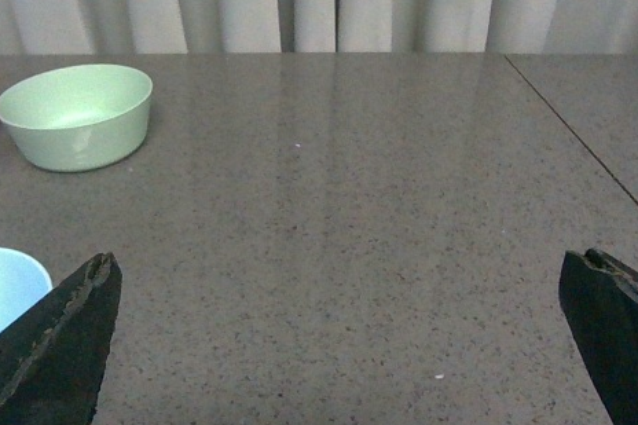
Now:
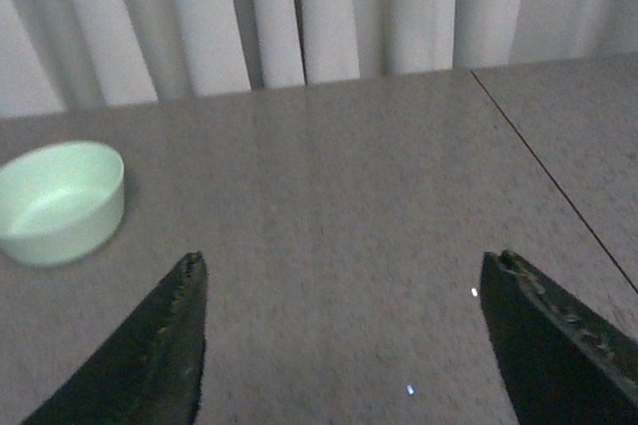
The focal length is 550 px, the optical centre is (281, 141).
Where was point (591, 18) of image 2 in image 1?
[630, 13]
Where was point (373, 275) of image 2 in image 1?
[398, 208]
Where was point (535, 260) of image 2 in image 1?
[567, 210]
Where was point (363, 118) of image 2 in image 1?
[393, 83]
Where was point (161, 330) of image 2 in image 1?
on the gripper
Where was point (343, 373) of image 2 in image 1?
[363, 285]
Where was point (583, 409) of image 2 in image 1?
on the gripper
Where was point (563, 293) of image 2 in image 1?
on the gripper
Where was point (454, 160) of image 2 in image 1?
[485, 123]
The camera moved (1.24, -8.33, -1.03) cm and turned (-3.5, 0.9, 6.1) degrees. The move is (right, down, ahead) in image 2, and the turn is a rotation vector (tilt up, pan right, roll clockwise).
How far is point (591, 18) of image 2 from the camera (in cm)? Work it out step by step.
Match in image 1: (630, 13)
Lens distortion: small
Corrected for the turn = (630, 13) rotated by (3.5, -0.9, -6.1) degrees = (607, -58)
Shift in y = -58 - 18 = -76 px
Pixels from centre = -58 - 141 = -199 px
Depth = (focal length · move down - pixels from centre · move ahead) / shift = (550 · (-8.33) - (-199) · (-1.03)) / (-76) = (-4581.5 - 204.97) / (-76) = -4786.47 / (-76) = 63.0 cm
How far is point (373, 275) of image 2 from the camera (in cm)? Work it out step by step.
Match in image 1: (398, 208)
Lens distortion: small
Corrected for the turn = (398, 208) rotated by (3.5, -0.9, -6.1) degrees = (393, 162)
Shift in y = 162 - 275 = -113 px
Pixels from centre = 162 - 141 = 21 px
Depth = (focal length · move down - pixels from centre · move ahead) / shift = (550 · (-8.33) - 21 · (-1.03)) / (-113) = (-4581.5 - (-21.63)) / (-113) = -4559.87 / (-113) = 40.4 cm
